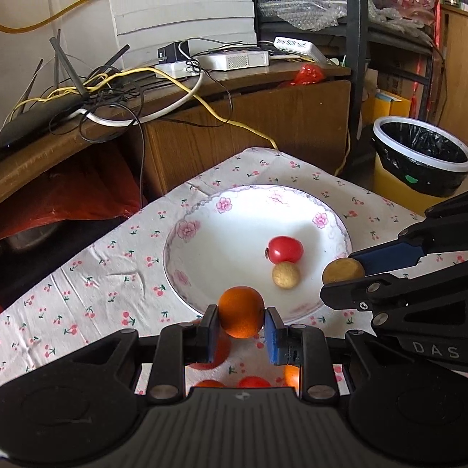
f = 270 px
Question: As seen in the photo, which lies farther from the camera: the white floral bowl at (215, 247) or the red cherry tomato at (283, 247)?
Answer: the white floral bowl

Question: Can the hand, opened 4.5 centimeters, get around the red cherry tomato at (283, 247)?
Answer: yes

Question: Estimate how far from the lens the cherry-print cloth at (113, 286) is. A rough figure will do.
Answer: 27 centimeters

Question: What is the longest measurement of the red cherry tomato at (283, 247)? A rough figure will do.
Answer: 4 centimeters

